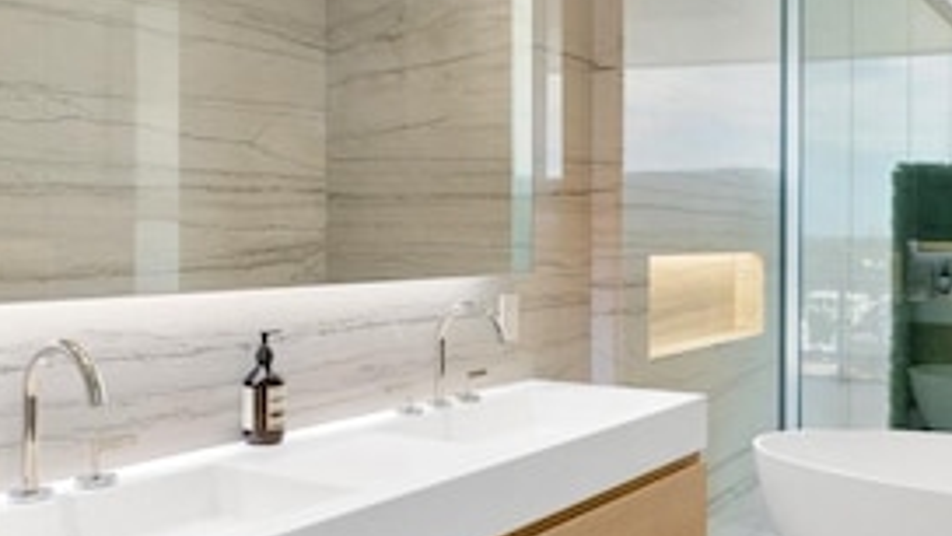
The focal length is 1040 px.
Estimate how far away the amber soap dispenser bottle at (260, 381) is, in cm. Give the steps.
Opposite edges: (262, 330), (262, 446)
Actual size ≈ 22.7 cm
Apparent size = 446 − 330 = 116 px
Depth = focal length × actual size / apparent size = 1040 × 22.7 / 116 = 203.5 cm
